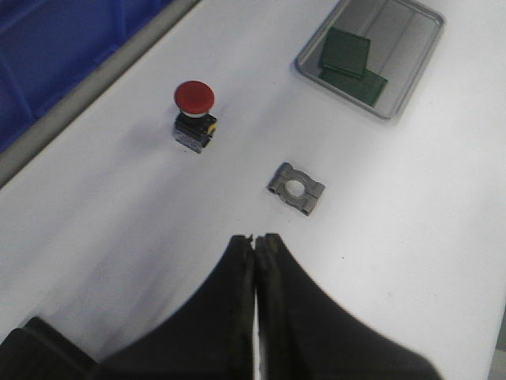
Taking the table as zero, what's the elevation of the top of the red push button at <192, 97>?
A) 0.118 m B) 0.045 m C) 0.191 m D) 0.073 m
D

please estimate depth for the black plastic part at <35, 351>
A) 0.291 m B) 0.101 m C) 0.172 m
A

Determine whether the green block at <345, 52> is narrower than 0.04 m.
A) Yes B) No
B

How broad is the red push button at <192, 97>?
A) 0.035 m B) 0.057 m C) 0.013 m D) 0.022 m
A

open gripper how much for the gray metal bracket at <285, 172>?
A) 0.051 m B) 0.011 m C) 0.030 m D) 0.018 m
A

